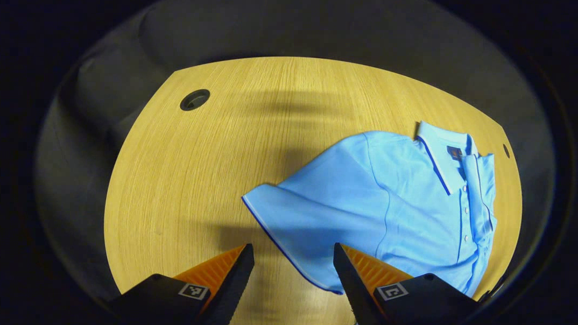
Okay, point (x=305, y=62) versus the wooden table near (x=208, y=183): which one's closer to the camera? wooden table near (x=208, y=183)
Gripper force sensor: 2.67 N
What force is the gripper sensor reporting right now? The gripper force sensor reads 2.67 N.
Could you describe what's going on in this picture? A light blue polo shirt lies on a pale wood-look table, seen through a wide-angle lens. Two black and orange gripper fingers reach in from the bottom edge, and the surroundings are dark.
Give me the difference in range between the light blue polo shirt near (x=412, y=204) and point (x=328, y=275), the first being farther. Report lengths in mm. 26
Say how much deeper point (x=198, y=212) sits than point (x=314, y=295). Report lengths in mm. 44
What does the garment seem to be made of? It seems to be made of a soft knit fabric, perhaps cotton.
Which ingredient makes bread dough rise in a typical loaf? Yeast
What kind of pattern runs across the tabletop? Fine wood grain
